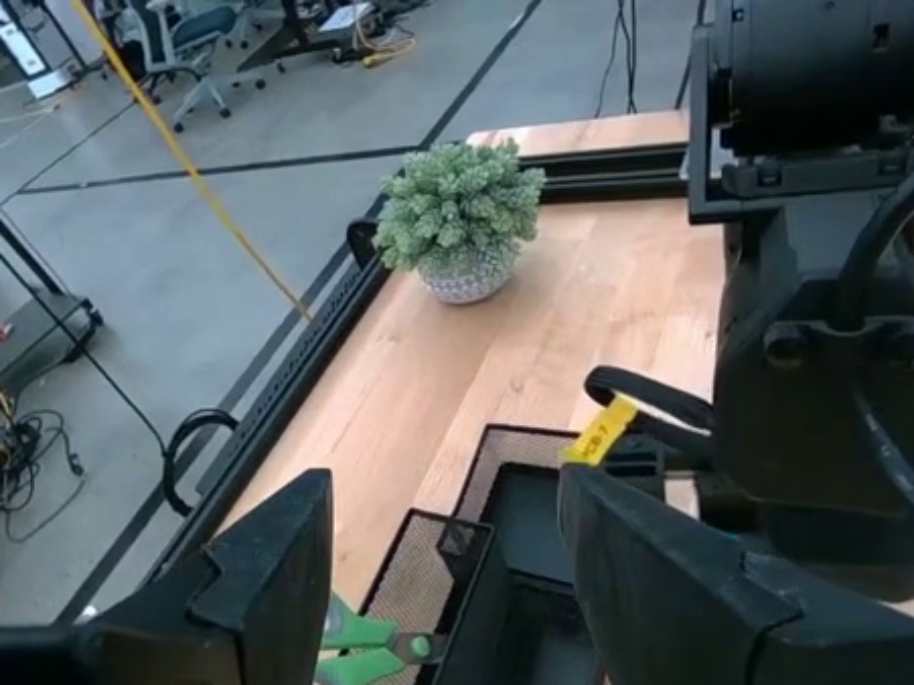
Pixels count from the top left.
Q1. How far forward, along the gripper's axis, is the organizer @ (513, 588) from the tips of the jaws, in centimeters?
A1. 22.1 cm

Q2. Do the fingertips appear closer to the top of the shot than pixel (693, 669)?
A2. yes

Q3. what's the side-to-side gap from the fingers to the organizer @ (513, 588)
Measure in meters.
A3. right: 0.065 m

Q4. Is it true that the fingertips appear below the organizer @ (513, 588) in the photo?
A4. no

